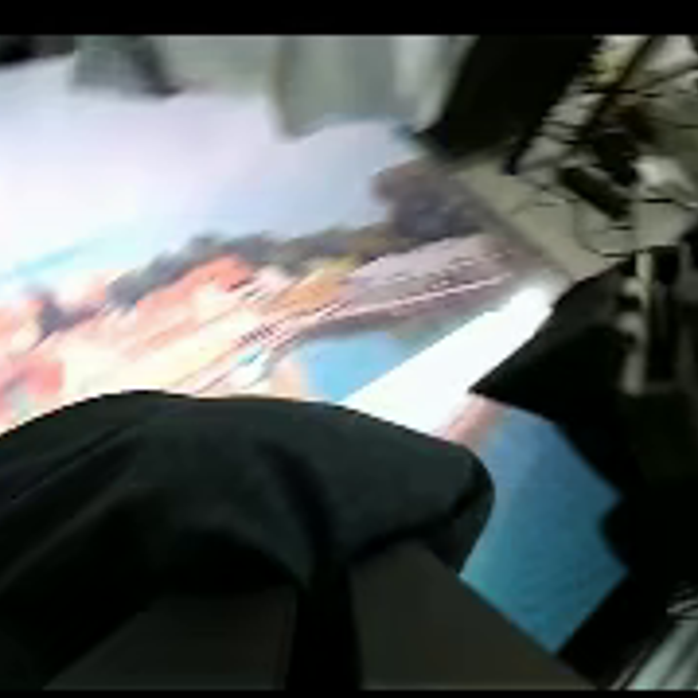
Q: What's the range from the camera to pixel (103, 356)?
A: 77.3 cm
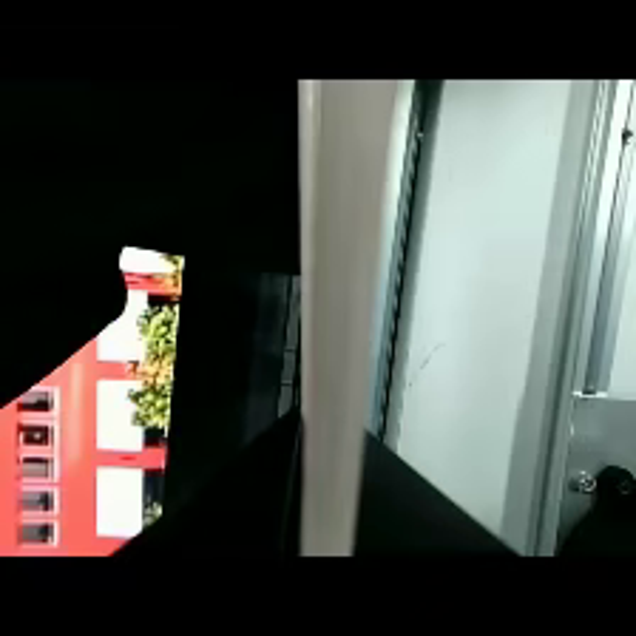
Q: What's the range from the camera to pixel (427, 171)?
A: 29.7 cm
